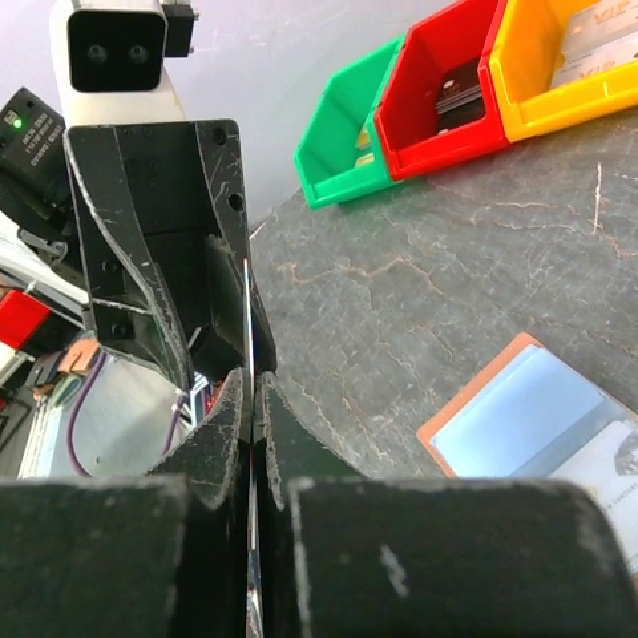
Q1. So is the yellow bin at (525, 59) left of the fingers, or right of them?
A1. right

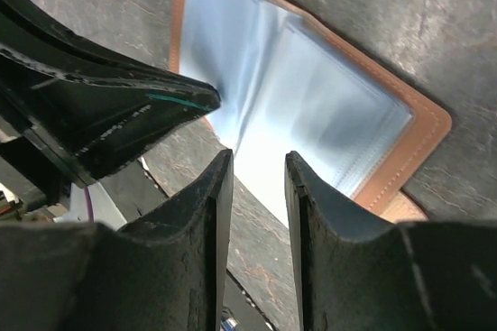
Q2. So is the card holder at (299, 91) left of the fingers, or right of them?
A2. right

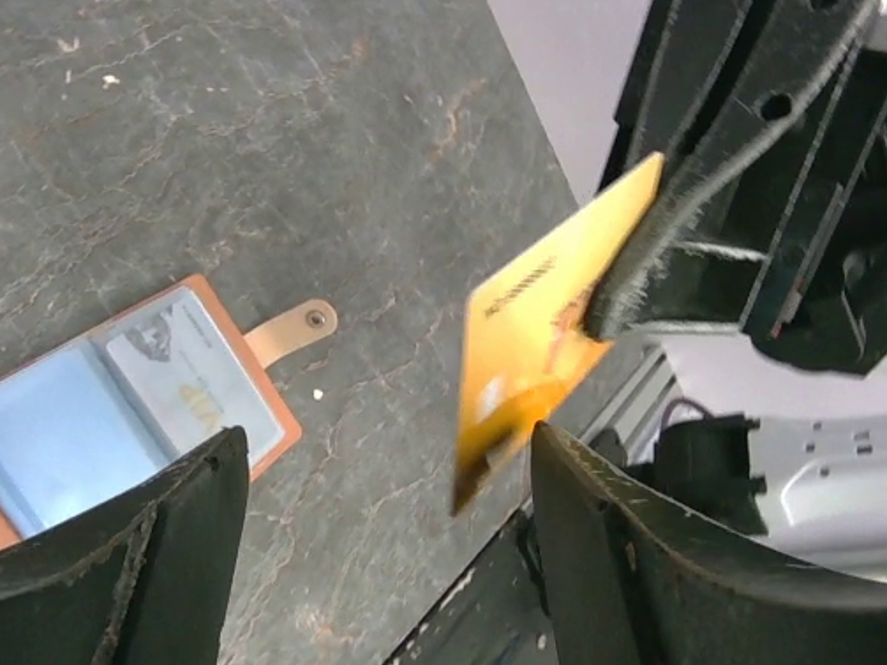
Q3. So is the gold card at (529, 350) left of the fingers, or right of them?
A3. right

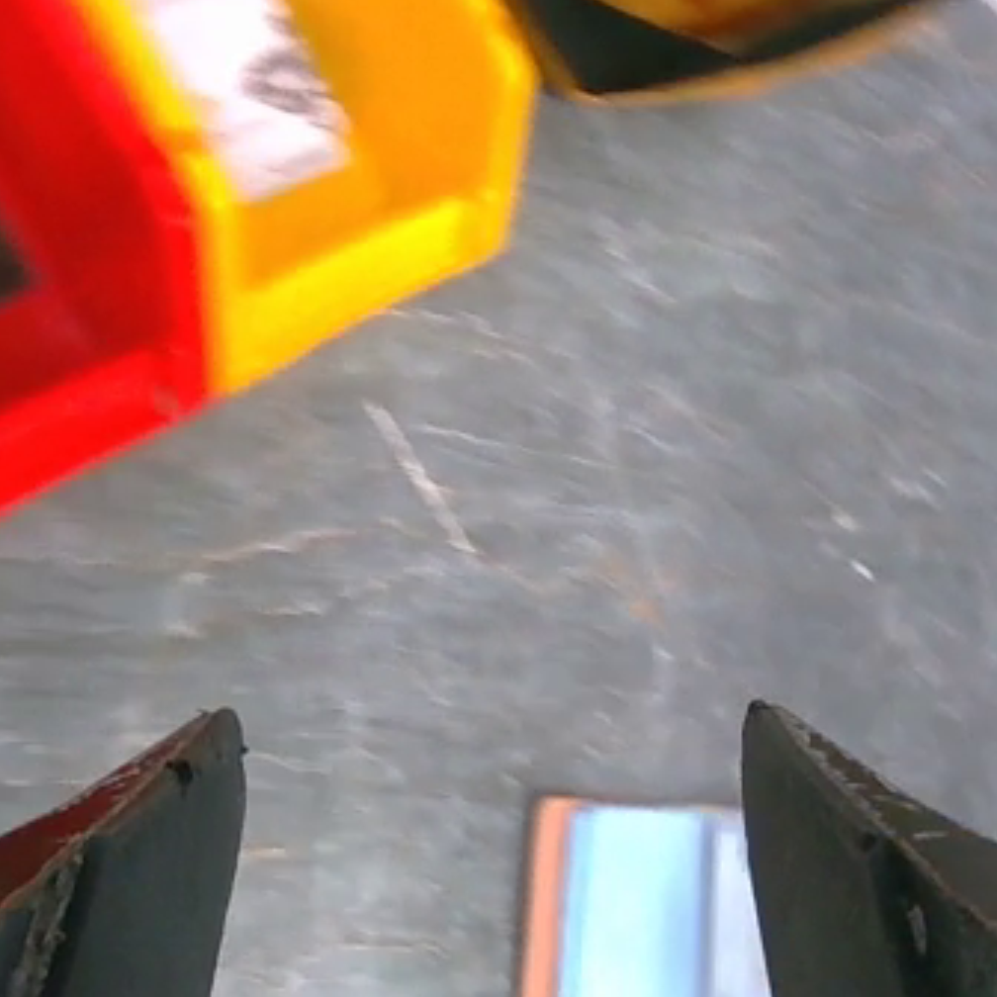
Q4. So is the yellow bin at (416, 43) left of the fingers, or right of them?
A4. left

